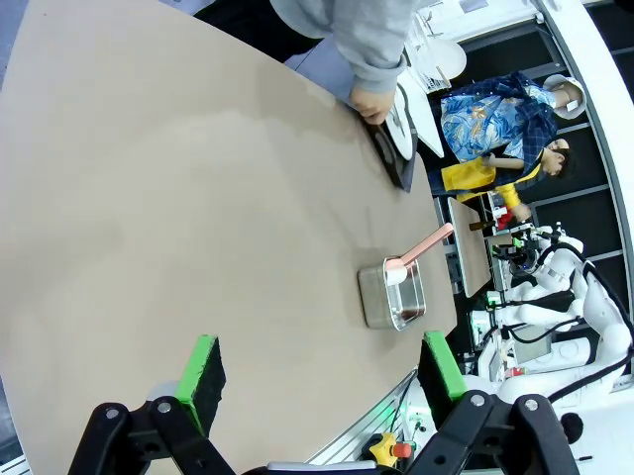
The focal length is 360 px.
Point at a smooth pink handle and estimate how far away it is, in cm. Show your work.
Pixel: (446, 230)
Opposite edges: (402, 261), (452, 226)
Size in the image = √((452 − 402)² + (261 − 226)²) = 61 px
True size ≈ 10.8 cm
Depth = focal length × true size / size in the image = 360 × 10.8 / 61 = 63.7 cm
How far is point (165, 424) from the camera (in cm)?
9.5
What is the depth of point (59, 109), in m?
0.240
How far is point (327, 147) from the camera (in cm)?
62.0
